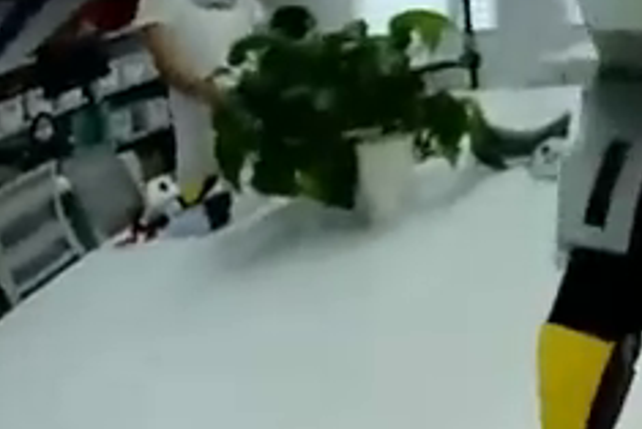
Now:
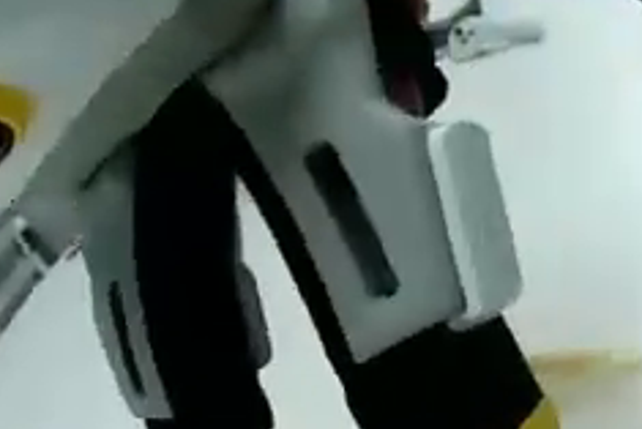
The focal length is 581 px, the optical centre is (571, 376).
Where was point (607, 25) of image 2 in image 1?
out of view
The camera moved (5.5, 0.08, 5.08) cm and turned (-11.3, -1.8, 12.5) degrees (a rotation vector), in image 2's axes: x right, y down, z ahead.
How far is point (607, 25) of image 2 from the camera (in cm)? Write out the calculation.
Match in image 1: out of view, so can't triangulate
Depth by eye ≈ 68.9 cm
